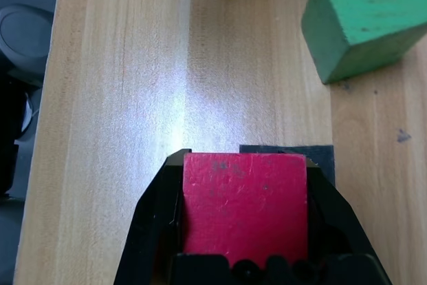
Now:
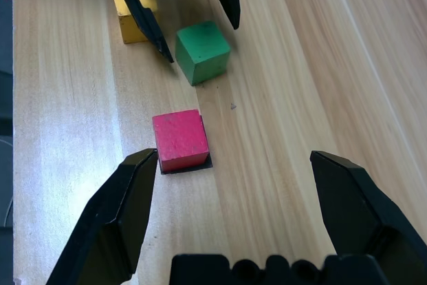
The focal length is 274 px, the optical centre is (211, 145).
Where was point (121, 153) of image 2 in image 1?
hidden
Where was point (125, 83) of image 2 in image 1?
[205, 68]
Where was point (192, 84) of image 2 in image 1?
[327, 81]
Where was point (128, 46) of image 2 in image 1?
[220, 0]
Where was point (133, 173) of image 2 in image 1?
on the gripper
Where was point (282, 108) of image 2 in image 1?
out of view
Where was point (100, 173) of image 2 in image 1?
hidden
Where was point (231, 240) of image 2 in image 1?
out of view
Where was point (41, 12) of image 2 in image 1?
out of view
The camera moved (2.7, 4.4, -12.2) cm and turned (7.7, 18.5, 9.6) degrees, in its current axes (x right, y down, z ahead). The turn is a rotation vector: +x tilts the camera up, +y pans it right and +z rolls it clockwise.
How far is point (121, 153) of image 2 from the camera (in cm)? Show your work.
In image 1: hidden, so can't triangulate
Estimated depth ≈ 25.0 cm
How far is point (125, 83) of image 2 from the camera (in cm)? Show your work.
In image 1: (205, 68)
Lens distortion: small
Without the rotation = (205, 68) rotated by (-7.7, -18.5, -9.6) degrees = (104, 113)
Shift in y = 113 − 83 = 30 px
Pixels from centre = 113 − 145 = -32 px
Depth = (focal length × move down − pixels from centre × move ahead) / shift = (274 × 4.4 − (-32) × (-12.2)) / 30 = (1205.6 − 390.4) / 30 = 815.2 / 30 = 27.2 cm
